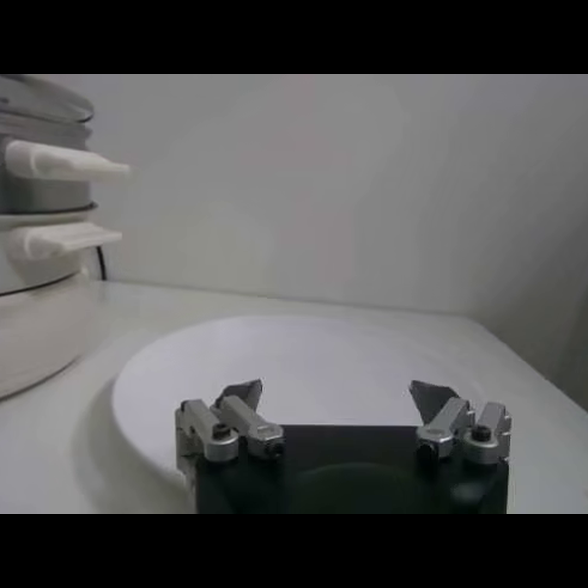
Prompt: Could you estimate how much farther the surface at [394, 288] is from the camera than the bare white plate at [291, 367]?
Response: 23.8 centimetres

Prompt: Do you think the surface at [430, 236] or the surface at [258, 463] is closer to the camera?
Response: The surface at [258, 463]

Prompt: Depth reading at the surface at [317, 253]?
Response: 64.3 centimetres

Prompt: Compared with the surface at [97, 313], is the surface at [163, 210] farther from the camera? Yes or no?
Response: Yes

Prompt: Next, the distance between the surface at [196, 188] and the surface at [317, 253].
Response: 21.7 centimetres

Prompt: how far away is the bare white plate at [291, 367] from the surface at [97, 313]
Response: 28.5 centimetres

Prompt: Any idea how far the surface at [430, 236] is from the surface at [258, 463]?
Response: 55.7 centimetres

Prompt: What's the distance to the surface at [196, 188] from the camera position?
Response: 62.6 centimetres

